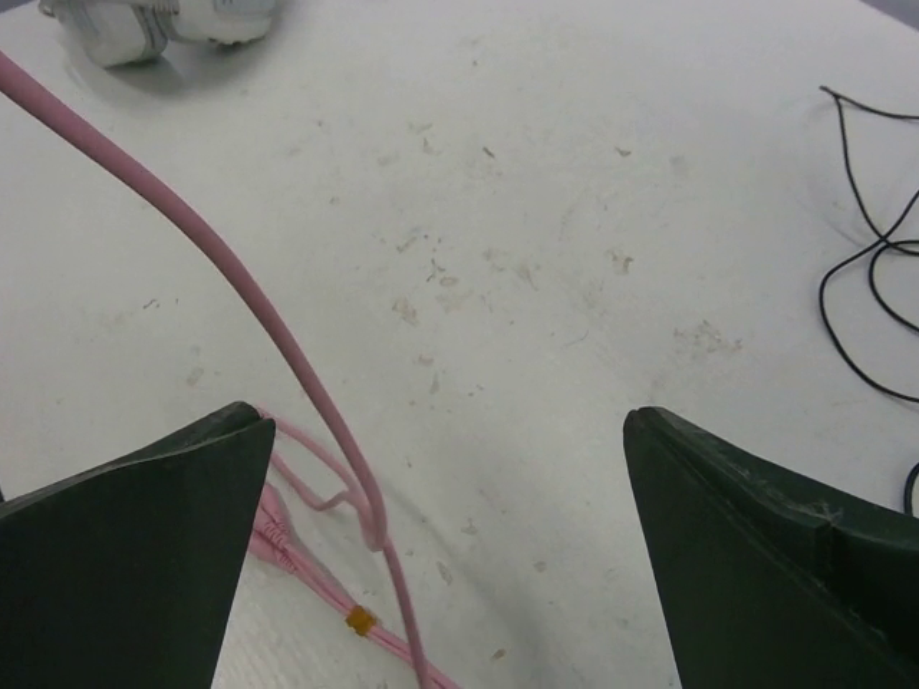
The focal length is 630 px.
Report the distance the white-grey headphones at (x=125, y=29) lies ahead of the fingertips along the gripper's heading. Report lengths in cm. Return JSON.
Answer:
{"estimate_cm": 35.2}
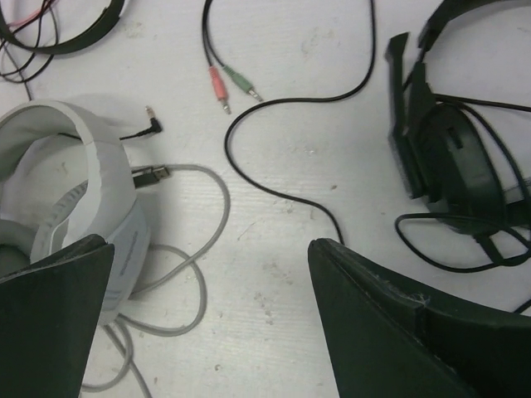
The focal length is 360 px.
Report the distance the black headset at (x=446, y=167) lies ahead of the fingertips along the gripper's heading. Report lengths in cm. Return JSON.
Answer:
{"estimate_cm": 7.2}
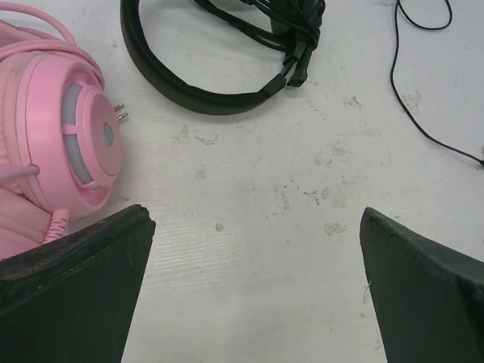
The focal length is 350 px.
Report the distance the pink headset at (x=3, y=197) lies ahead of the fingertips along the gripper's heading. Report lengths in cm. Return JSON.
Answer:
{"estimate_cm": 1.4}
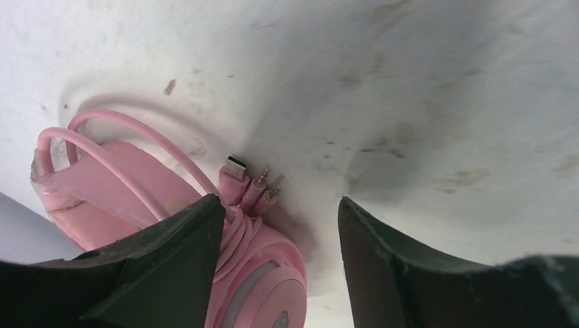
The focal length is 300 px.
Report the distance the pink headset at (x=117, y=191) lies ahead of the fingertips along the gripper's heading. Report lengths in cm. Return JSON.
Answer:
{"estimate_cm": 0.7}
